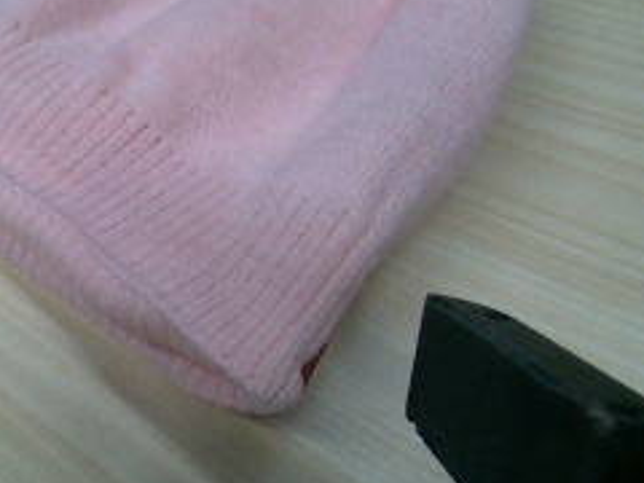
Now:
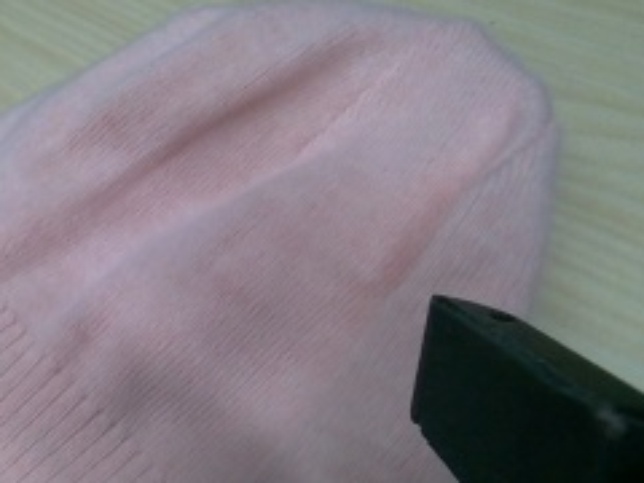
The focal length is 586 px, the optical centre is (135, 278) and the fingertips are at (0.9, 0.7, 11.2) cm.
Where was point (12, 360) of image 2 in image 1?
[60, 87]
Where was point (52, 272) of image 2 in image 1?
[88, 33]
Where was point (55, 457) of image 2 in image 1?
[105, 168]
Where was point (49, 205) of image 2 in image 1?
out of view
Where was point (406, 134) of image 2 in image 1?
out of view
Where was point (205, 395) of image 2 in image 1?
[243, 113]
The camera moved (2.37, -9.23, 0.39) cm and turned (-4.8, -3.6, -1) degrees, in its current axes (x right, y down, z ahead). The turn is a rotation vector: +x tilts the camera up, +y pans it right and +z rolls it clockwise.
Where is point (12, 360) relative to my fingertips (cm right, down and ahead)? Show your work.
Match in image 1: (60, 87)
Lens distortion: small
Without the rotation = (60, 87) rotated by (4.8, 3.6, 1) degrees = (99, 31)
Shift in y = 31 − 360 = -329 px
Pixels from centre = 31 − 278 = -247 px
Depth = (focal length × move down − pixels from centre × move ahead) / shift = (586 × (-9.23) − (-247) × 0.39) / (-329) = (-5408.78 − (-96.33)) / (-329) = -5312.45 / (-329) = 16.1 cm
Right of the camera = (x − centre x) × depth / focal length = (12 − 135) × 16.1 / 586 = -3.4 cm
Down from the camera = (y − centre y) × depth / focal length = (360 − 278) × 16.1 / 586 = 2.3 cm
Offset = (right, down, depth) − fingertips = (-3.4, 2.3, 16.1) − (0.9, 0.7, 11.2) = (-4.3, 1.6, 4.9) cm
Would the fingertips close on that exact spot? no
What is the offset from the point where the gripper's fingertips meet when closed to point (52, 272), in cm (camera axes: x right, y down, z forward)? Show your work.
Match in image 1: (88, 33)
Lens distortion: small
Without the rotation = (88, 33) rotated by (4.8, 3.6, 1) degrees = (129, -27)
Shift in y = -27 − 272 = -299 px
Pixels from centre = -27 − 278 = -305 px
Depth = (focal length × move down − pixels from centre × move ahead) / shift = (586 × (-9.23) − (-305) × 0.39) / (-299) = (-5408.78 − (-118.95)) / (-299) = -5289.83 / (-299) = 17.7 cm
Right of the camera = (x − centre x) × depth / focal length = (52 − 135) × 17.7 / 586 = -2.5 cm
Down from the camera = (y − centre y) × depth / focal length = (272 − 278) × 17.7 / 586 = -0.2 cm
Offset = (right, down, depth) − fingertips = (-2.5, -0.2, 17.7) − (0.9, 0.7, 11.2) = (-3.4, -0.9, 6.5) cm
Would the fingertips close on that exact spot? no
